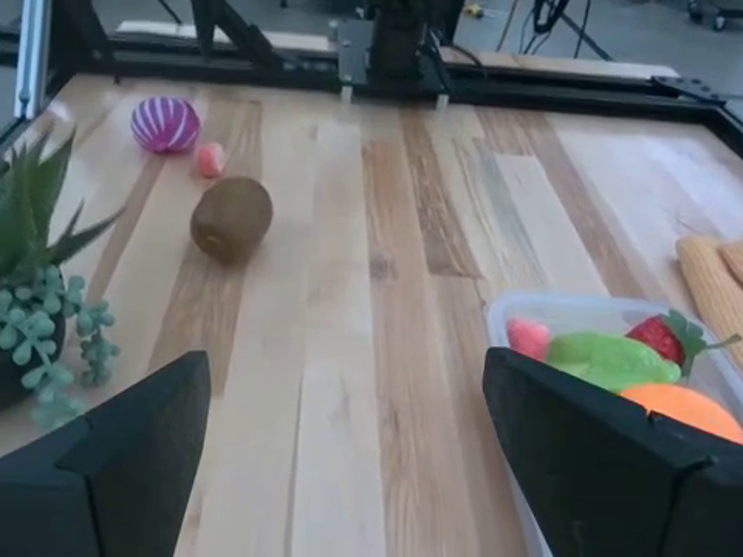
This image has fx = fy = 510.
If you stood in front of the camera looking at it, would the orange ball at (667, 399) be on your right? No
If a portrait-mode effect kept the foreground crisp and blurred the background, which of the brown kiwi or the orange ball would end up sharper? The orange ball
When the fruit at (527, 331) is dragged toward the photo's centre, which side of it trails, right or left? Right
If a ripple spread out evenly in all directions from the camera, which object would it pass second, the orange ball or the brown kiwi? The brown kiwi
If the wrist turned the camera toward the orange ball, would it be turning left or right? Right
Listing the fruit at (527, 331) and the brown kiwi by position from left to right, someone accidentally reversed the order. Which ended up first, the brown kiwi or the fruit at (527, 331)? The fruit
